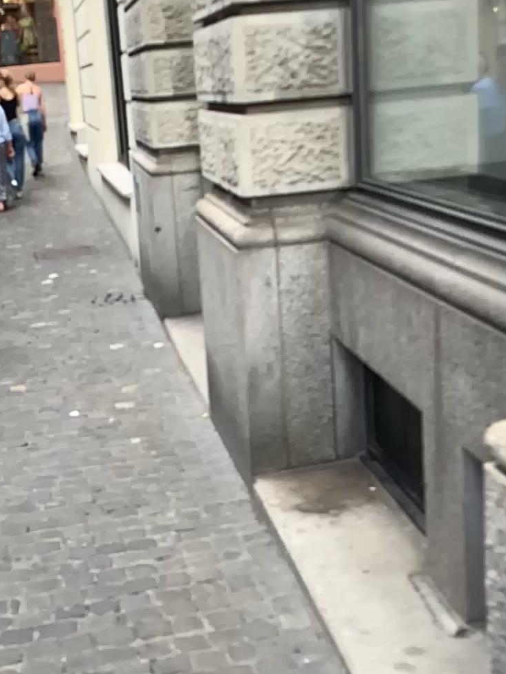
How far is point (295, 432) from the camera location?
12.9 feet

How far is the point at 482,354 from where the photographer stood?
2.55 metres

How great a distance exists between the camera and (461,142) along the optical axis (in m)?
3.92

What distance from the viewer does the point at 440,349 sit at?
2.83 meters

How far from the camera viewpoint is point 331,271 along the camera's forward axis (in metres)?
3.78

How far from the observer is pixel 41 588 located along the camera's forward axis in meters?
3.29

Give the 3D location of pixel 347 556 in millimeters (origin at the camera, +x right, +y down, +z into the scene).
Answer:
(280, 658, 3270)

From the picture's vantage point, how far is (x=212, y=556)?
343 centimetres

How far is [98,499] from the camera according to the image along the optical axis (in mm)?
4010

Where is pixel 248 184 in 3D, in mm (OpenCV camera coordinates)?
(-16, -535, 3812)

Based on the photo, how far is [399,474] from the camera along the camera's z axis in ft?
11.9

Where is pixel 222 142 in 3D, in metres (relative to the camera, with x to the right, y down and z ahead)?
(-0.11, -0.69, 3.85)
